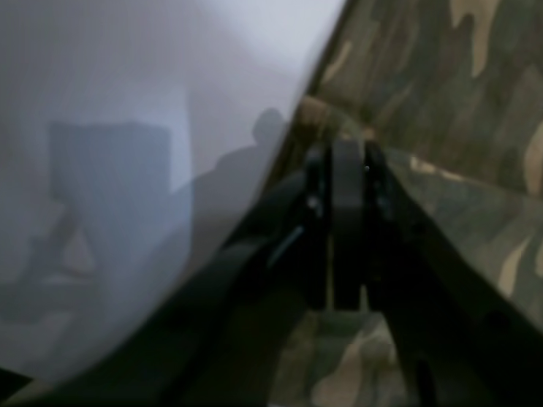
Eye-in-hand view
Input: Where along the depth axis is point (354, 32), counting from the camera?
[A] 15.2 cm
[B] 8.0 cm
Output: A
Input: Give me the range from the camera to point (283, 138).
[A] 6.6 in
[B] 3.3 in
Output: A
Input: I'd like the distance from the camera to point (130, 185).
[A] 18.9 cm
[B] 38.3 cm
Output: A
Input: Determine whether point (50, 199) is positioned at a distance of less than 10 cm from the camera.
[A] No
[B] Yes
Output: A
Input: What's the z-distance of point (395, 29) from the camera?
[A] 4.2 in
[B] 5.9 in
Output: B
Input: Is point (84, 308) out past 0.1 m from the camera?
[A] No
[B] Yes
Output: B
